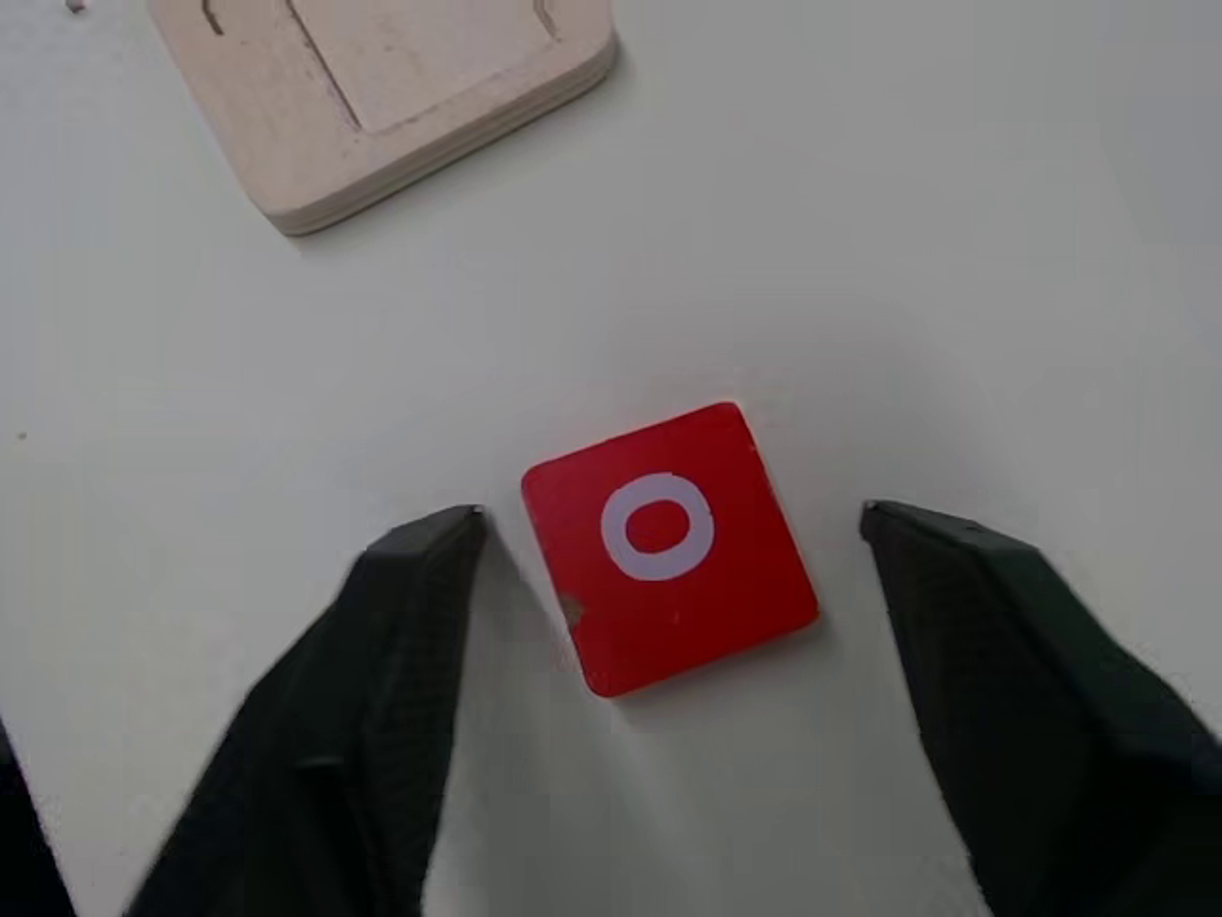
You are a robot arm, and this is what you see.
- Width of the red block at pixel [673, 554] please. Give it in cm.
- 3.2 centimeters
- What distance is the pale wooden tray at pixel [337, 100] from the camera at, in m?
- 0.113 meters
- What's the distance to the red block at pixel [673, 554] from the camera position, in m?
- 0.100 meters
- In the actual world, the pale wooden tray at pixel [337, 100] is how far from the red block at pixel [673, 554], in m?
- 0.084 meters
